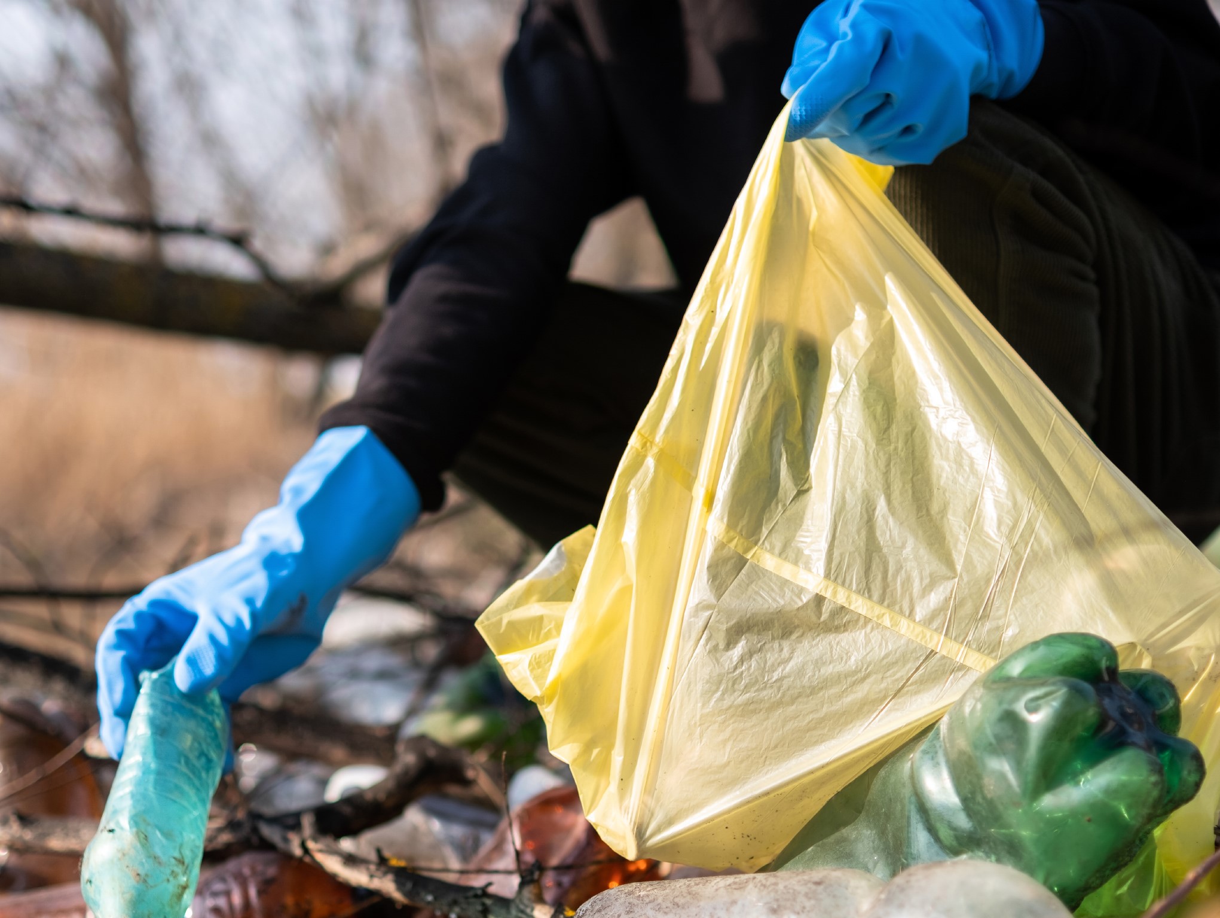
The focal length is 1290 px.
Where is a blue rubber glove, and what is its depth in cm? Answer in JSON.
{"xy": [262, 580], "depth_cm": 76.5}
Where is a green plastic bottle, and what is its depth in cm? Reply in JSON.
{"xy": [1021, 777], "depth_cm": 52.0}
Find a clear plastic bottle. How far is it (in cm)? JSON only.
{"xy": [156, 805], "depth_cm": 64.6}
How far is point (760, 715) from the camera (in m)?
0.617
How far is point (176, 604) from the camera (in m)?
0.781
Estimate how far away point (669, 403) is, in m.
0.653
